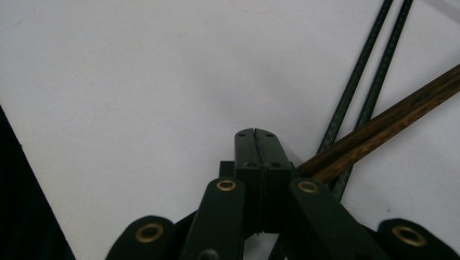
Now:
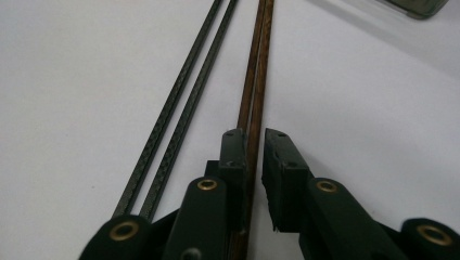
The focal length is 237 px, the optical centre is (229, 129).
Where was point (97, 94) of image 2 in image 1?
[225, 127]
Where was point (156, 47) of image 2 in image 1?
[298, 77]
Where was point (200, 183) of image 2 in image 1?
on the gripper
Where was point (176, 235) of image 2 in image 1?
on the gripper
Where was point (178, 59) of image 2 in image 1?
[327, 98]
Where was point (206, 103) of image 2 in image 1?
[366, 167]
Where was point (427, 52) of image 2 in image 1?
out of view
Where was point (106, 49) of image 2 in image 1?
[236, 68]
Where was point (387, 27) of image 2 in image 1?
out of view
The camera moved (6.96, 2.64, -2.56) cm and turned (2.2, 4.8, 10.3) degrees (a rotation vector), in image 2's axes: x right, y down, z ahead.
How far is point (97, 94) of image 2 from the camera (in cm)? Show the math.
In image 1: (225, 127)
Lens distortion: small
Without the rotation = (225, 127) rotated by (-2.2, -4.8, -10.3) degrees = (206, 139)
Shift in x = 206 - 97 = 109 px
Pixels from centre = 206 - 229 = -23 px
Depth = (focal length × move right - pixels from centre × move ahead) / shift = (237 × 6.96 - (-23) × (-2.56)) / 109 = (1649.52 - 58.88) / 109 = 1590.64 / 109 = 14.6 cm
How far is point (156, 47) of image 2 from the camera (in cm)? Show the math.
In image 1: (298, 77)
Lens distortion: small
Without the rotation = (298, 77) rotated by (-2.2, -4.8, -10.3) degrees = (267, 78)
Shift in x = 267 - 156 = 111 px
Pixels from centre = 267 - 229 = 38 px
Depth = (focal length × move right - pixels from centre × move ahead) / shift = (237 × 6.96 - 38 × (-2.56)) / 111 = (1649.52 - (-97.28)) / 111 = 1746.8 / 111 = 15.7 cm
